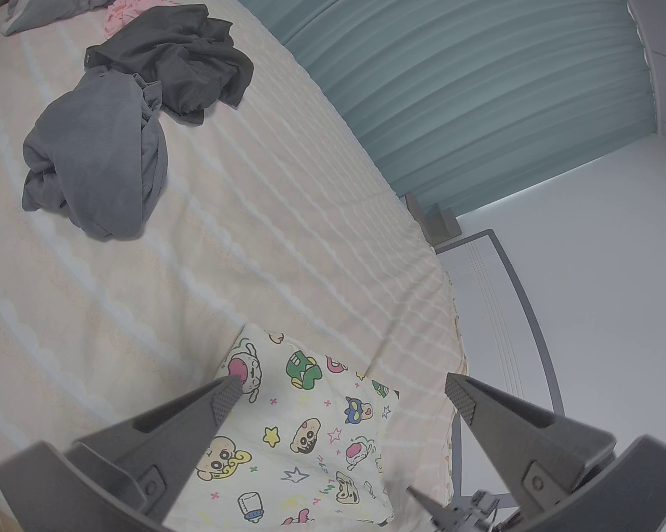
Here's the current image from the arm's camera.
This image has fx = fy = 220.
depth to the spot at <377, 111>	116 centimetres.
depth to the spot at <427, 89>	100 centimetres.
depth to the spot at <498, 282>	100 centimetres.
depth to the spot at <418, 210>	156 centimetres.
